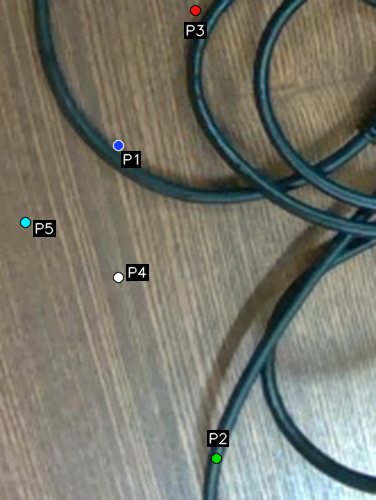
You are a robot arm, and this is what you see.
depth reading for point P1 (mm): 279
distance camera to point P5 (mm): 289
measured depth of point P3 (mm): 264
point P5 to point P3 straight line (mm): 103
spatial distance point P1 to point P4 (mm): 50
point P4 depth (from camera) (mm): 290
